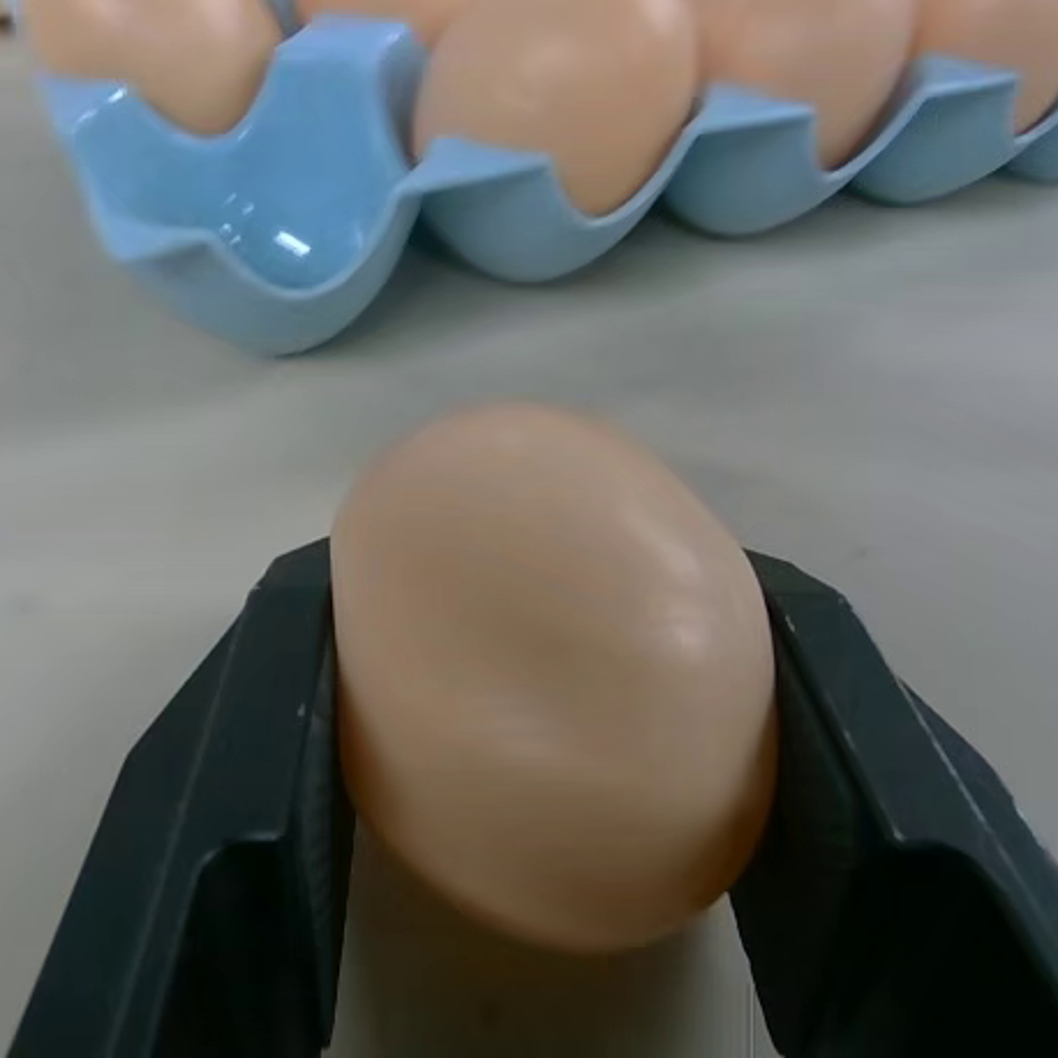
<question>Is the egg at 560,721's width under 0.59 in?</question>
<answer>no</answer>
